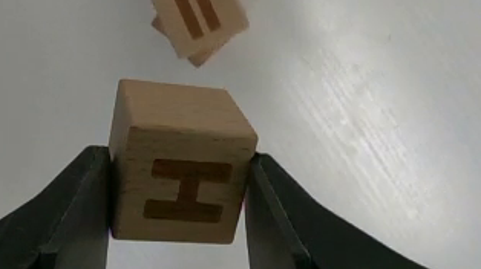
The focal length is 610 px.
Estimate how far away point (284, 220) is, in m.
0.096
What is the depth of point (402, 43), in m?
0.337
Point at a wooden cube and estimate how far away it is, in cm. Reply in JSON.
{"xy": [183, 139], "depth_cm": 12.9}
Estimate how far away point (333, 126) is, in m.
0.348
